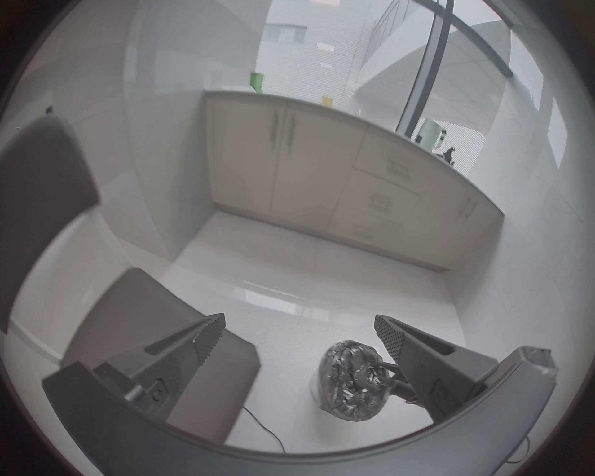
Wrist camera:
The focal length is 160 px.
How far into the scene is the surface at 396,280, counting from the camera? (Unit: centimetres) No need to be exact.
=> 102 centimetres
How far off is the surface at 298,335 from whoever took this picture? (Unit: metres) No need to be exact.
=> 0.66 metres
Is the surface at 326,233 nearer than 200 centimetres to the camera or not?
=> yes
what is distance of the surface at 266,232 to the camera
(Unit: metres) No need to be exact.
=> 1.08 metres
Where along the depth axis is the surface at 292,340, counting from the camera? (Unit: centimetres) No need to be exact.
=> 63 centimetres
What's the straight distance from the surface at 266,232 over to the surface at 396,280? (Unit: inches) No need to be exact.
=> 39 inches
